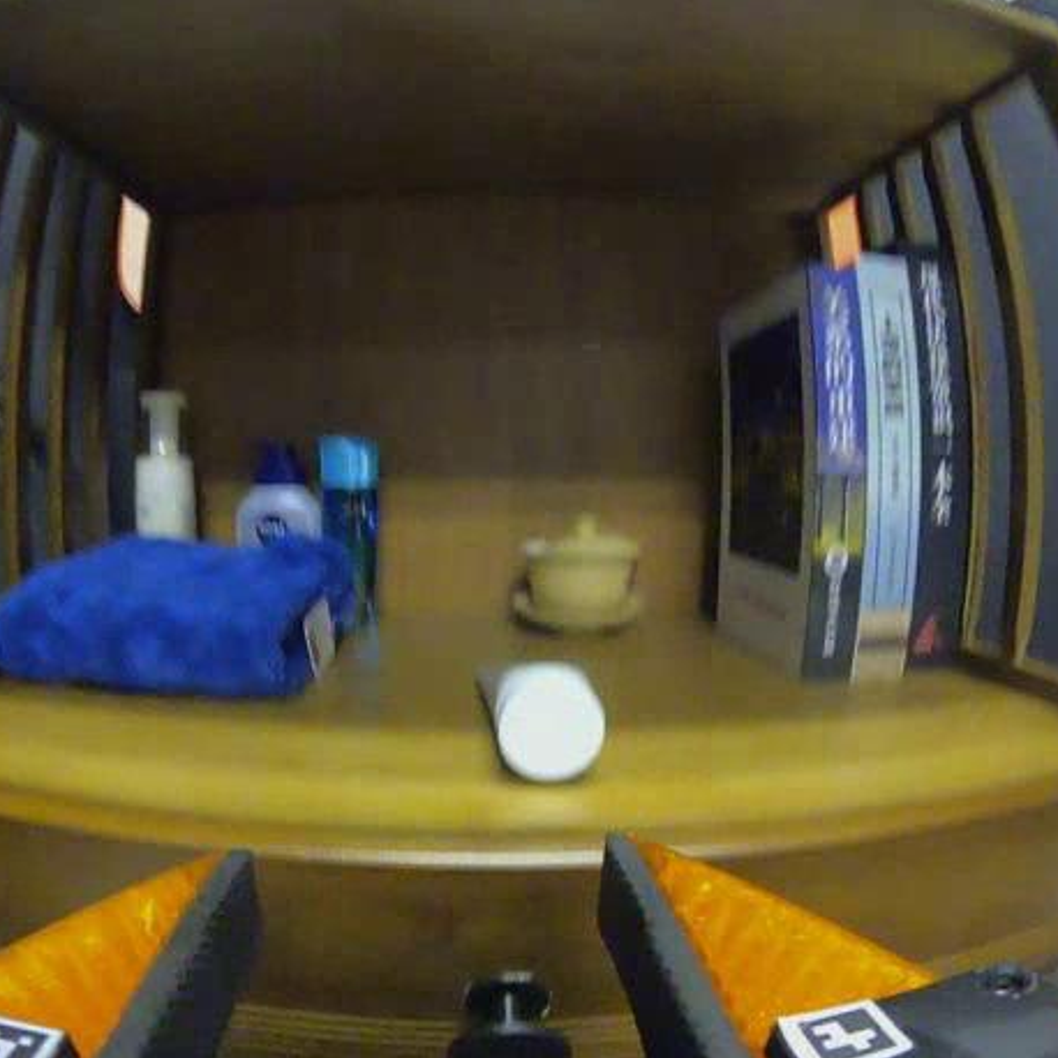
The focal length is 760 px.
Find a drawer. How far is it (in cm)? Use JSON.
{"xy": [416, 957], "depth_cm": 21.8}
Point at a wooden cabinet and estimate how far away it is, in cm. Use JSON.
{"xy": [467, 391], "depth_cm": 60.3}
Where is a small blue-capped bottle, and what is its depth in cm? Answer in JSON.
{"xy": [276, 500], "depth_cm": 54.7}
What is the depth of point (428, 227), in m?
0.583
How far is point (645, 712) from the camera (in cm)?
34.8
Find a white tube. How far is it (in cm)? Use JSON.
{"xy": [544, 719], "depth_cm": 27.3}
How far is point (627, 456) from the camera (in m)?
0.601
